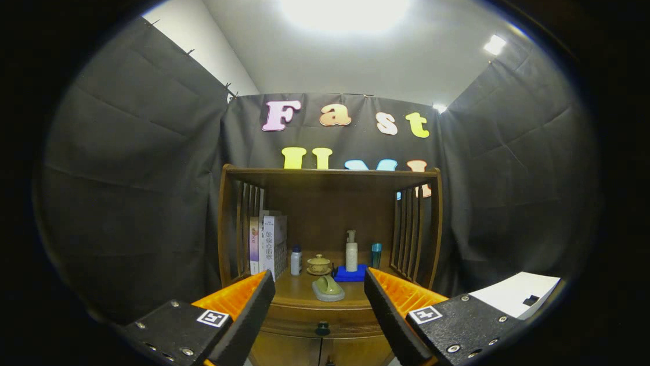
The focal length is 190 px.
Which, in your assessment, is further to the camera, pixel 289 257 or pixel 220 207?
pixel 289 257

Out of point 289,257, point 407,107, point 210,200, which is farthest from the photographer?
point 407,107

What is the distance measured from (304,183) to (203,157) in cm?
85.7

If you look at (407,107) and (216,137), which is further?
(407,107)

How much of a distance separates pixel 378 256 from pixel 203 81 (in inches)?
68.19

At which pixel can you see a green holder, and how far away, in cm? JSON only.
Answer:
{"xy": [328, 288], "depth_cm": 42.4}

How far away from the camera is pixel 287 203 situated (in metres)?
0.764

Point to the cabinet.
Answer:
[322, 347]

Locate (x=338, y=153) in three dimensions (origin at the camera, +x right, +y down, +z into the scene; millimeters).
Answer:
(86, -225, 1230)

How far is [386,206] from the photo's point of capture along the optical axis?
74.8cm

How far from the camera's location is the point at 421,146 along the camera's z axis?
4.265ft

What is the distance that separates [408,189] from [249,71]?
2.883 metres

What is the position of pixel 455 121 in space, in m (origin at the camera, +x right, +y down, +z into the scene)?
(1.073, -0.588, 1.214)

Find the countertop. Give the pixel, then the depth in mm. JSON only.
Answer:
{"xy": [297, 290], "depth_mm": 465}

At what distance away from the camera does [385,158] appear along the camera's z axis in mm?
1233

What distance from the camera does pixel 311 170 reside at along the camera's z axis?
43.2 centimetres

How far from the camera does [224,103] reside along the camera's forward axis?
135.7 centimetres

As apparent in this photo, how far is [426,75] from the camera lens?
6.441 ft

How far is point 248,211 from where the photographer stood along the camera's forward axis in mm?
579

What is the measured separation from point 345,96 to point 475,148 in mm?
1154
